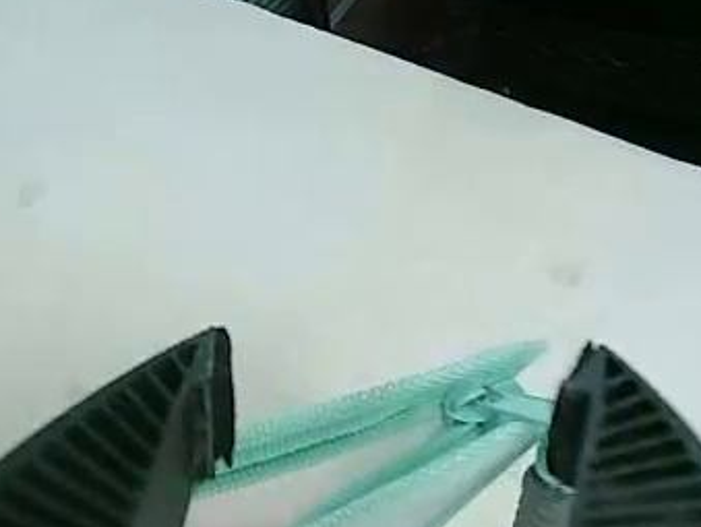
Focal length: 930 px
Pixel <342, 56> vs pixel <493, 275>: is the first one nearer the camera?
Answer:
no
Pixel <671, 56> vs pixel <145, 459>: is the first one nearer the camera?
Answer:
no
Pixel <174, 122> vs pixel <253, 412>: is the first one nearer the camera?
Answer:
no
